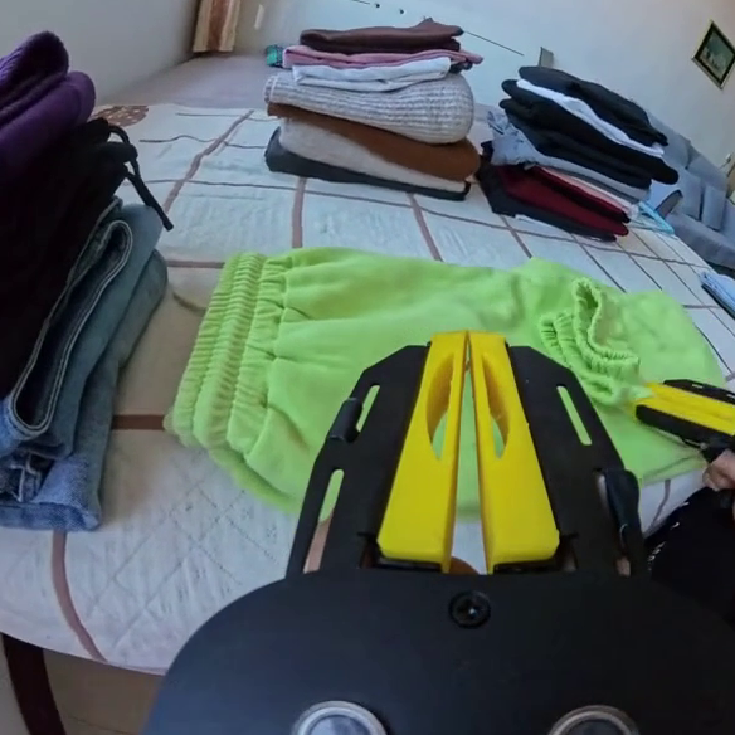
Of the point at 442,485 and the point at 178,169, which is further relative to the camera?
the point at 178,169

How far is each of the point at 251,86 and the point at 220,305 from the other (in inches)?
59.31

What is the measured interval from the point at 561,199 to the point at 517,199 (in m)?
0.119

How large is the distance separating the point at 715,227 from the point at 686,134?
1.130m

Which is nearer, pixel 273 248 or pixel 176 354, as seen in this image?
pixel 176 354

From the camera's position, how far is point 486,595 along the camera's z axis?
0.049m

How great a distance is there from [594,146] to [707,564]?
854 mm

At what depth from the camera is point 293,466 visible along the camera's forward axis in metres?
0.273

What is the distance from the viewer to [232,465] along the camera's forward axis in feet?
0.931

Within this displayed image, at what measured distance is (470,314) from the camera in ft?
1.354

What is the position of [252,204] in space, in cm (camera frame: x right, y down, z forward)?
(-21.3, -27.5, 57.3)

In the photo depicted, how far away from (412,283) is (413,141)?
39.2 centimetres

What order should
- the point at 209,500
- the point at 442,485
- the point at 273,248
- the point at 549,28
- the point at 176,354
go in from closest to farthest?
the point at 442,485, the point at 209,500, the point at 176,354, the point at 273,248, the point at 549,28

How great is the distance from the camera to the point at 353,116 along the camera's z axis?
0.555 metres

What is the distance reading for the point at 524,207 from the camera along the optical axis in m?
0.751

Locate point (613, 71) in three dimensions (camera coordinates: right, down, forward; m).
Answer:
(2.018, -2.657, 1.876)

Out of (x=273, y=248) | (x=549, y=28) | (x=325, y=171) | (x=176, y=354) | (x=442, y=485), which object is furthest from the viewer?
(x=549, y=28)

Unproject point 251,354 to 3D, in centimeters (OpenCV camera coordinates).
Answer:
(-10.2, -1.0, 30.6)

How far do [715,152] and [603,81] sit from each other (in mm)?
2106

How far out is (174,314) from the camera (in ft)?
1.290

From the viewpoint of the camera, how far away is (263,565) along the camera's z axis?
26.3cm

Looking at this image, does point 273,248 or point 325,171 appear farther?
point 325,171

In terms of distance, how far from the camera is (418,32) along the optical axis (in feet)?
1.598
